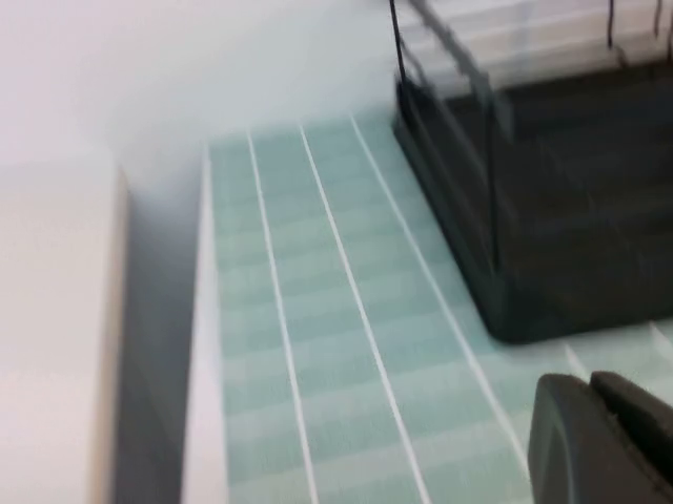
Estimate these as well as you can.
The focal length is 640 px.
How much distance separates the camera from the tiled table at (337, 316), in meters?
0.386 m
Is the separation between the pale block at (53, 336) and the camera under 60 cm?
yep
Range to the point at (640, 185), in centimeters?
44.5 cm
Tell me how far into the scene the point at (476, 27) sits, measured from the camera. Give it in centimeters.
58.4 cm
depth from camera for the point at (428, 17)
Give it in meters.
0.386 m
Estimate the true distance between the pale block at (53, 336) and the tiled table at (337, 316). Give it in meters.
0.189 m
